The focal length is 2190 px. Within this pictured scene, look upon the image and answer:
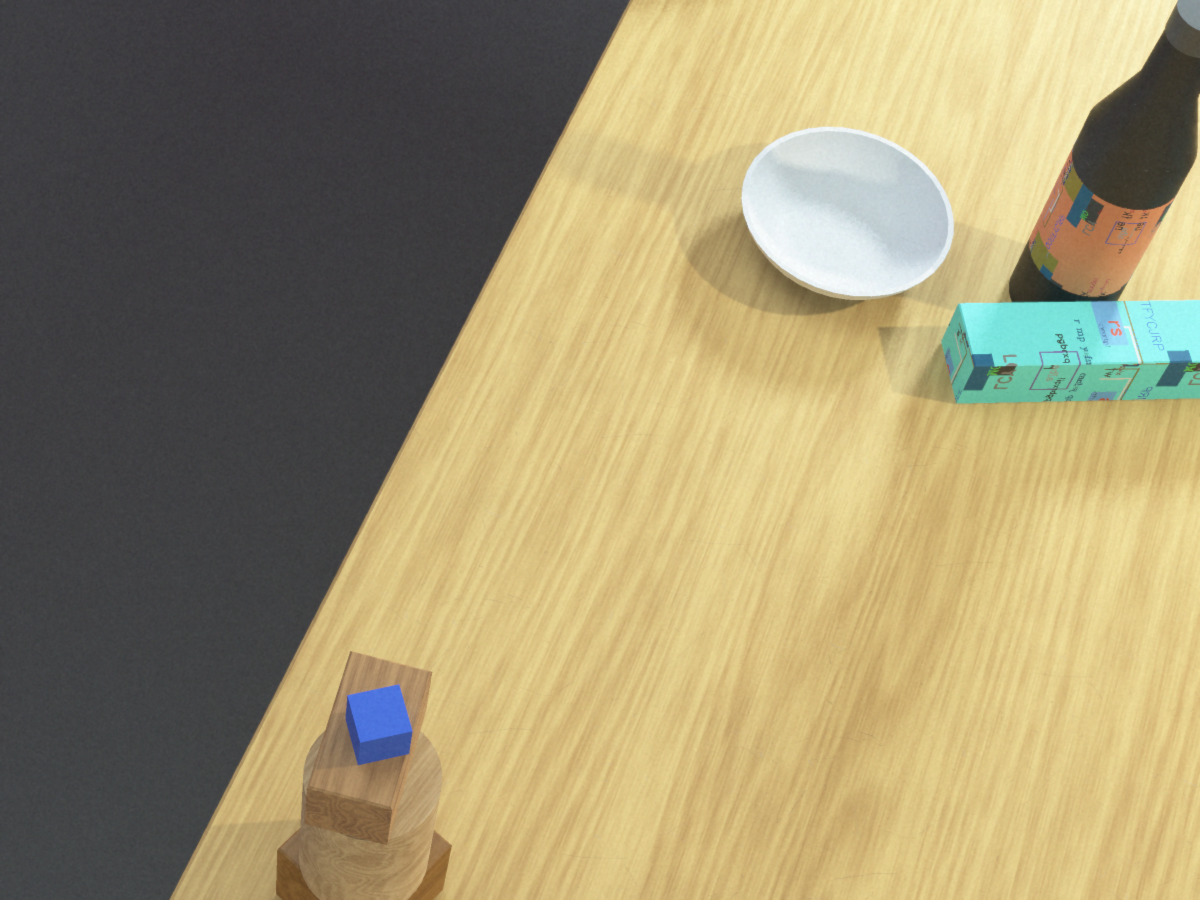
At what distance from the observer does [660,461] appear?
1155 millimetres

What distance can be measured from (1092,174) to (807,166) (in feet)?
0.612

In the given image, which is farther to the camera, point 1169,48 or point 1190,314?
point 1190,314

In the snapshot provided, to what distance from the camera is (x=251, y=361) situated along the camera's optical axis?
227.7cm

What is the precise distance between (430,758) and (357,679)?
0.168 ft

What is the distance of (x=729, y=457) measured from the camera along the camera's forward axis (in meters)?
1.162

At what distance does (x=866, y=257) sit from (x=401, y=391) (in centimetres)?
109.8

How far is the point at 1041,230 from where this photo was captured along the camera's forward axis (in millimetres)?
1199

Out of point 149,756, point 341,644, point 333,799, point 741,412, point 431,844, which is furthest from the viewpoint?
point 149,756

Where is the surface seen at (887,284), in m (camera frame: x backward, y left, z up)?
(-1.228, -0.161, 0.093)

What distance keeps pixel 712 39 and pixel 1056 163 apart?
220 millimetres

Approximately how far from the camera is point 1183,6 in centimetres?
106.2

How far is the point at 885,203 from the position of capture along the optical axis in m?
1.265

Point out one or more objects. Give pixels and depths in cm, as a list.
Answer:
- bowl (847, 213): 126.1 cm
- bottle (1118, 177): 112.7 cm

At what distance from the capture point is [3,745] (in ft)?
6.594

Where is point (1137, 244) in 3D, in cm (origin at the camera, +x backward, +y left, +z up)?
(-117.1, -28.8, 11.0)

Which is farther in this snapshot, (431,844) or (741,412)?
(741,412)

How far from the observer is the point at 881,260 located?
1.245 m
